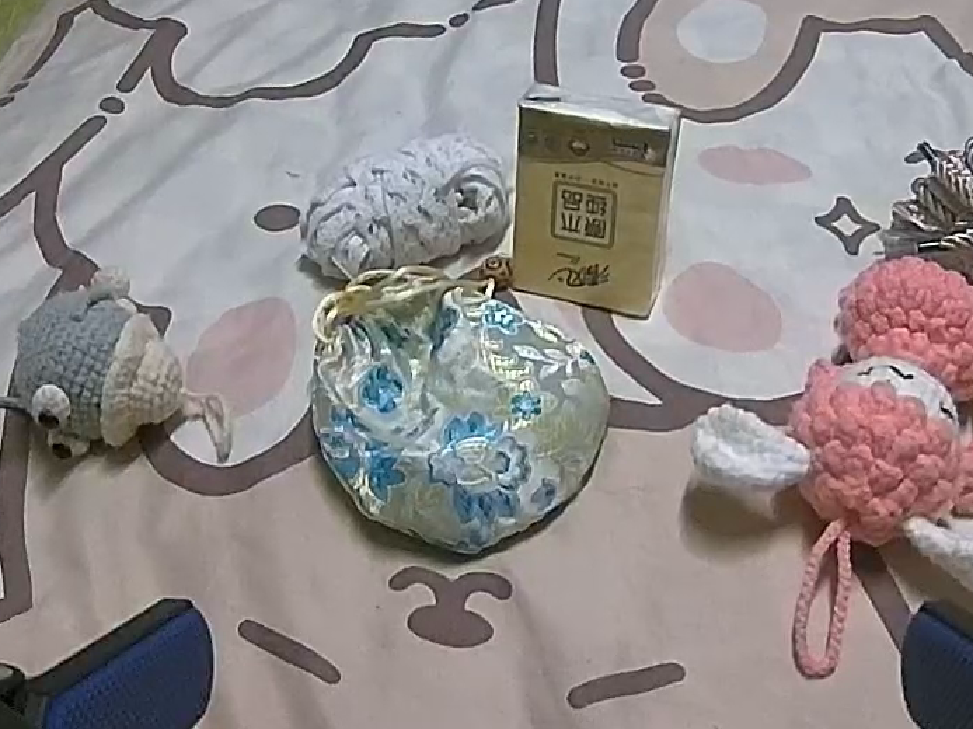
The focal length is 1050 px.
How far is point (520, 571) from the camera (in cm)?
30.6
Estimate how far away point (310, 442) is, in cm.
33.9
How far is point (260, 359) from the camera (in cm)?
36.9
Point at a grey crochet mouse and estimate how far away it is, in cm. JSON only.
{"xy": [96, 370], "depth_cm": 31.7}
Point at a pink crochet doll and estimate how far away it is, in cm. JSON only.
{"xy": [882, 453], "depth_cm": 28.6}
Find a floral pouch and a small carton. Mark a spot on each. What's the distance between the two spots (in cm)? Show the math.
Floral pouch: pixel (454, 415), depth ≈ 31.4 cm
Small carton: pixel (595, 161), depth ≈ 35.1 cm
Offset across the image ≈ 9.5 cm
Depth offset = 35.1 - 31.4 = 3.7 cm
Distance = sqrt(offset across the image^2 + depth offset^2) = sqrt(9.5^2 + 3.7^2) = 10.2 cm
